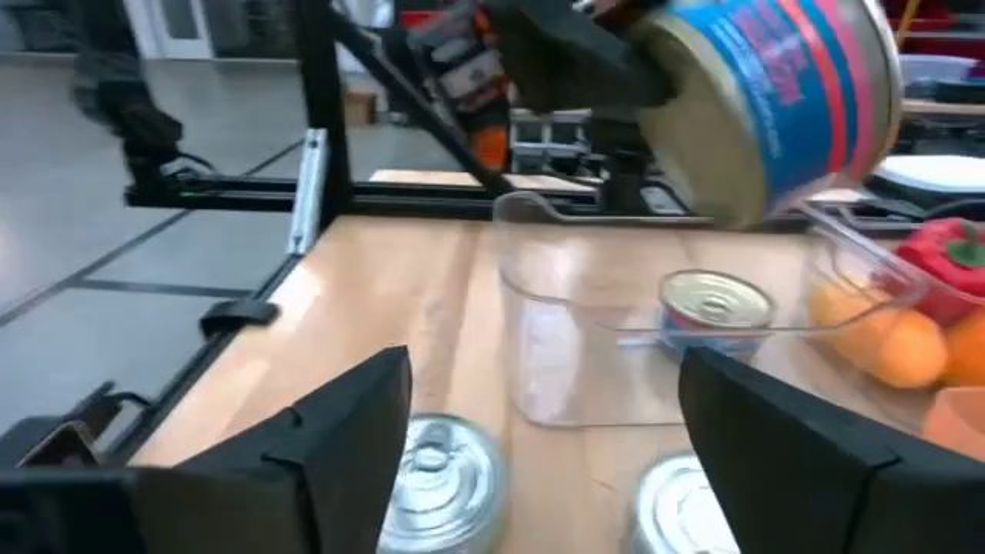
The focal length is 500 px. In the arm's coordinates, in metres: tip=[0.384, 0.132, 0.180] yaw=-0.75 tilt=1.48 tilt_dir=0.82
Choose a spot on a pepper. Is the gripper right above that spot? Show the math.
Pepper: at (942, 248)
Spot straight below the gripper: below the picture
Error right in the picture ≈ 0.307 m
Error up in the picture ≈ 0.235 m
Picture right, in the arm's axes = (cos(yaw), sin(yaw)) = (cos(-0.75), sin(-0.75)) = (0.732, -0.682)
Picture up, in the arm's axes = (-sin(yaw), cos(yaw)) = (0.682, 0.732)
Move = error right · picture right + error up · picture up = 0.307 · (0.732, -0.682) + 0.235 · (0.682, 0.732) = (0.385, -0.037) m
Target = tip + move = (0.384, 0.132) + (0.385, -0.037) = (0.769, 0.095) m
Distance to move = √(0.385² + (-0.037)²) = 0.387 m
Lined up (within 0.02 m)? 0.387 ≥ 0.02, so no
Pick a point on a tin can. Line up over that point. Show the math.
Tin can: at (777, 120)
Spot straight below the gripper: below the picture
Error right in the picture ≈ 0.080 m
Error up in the picture ≈ 0.074 m
Picture right, in the arm's axes = (cos(yaw), sin(yaw)) = (cos(-0.75), sin(-0.75)) = (0.732, -0.682)
Picture up, in the arm's axes = (-sin(yaw), cos(yaw)) = (0.682, 0.732)
Move = error right · picture right + error up · picture up = 0.080 · (0.732, -0.682) + 0.074 · (0.682, 0.732) = (0.109, 0.000) m
Target = tip + move = (0.384, 0.132) + (0.109, 0.000) = (0.493, 0.132) m
Distance to move = √(0.109² + 0.000²) = 0.109 m
Lined up before moving (within 0.02 m)? 0.109 ≥ 0.02, so no
